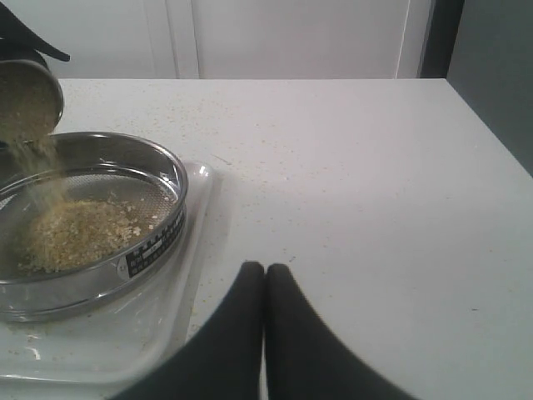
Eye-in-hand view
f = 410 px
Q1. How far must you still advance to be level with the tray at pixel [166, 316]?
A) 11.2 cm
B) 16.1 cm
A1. B)

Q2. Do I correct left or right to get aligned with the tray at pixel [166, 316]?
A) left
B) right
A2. A)

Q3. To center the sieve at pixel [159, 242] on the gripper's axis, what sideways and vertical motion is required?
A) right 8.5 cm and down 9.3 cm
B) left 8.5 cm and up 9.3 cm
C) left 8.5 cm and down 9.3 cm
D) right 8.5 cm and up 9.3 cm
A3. C)

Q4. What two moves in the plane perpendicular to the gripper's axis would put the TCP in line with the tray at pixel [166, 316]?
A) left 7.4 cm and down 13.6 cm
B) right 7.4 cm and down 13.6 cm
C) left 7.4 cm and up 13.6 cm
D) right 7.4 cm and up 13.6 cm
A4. A)

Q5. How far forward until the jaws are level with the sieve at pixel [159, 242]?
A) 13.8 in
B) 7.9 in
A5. B)

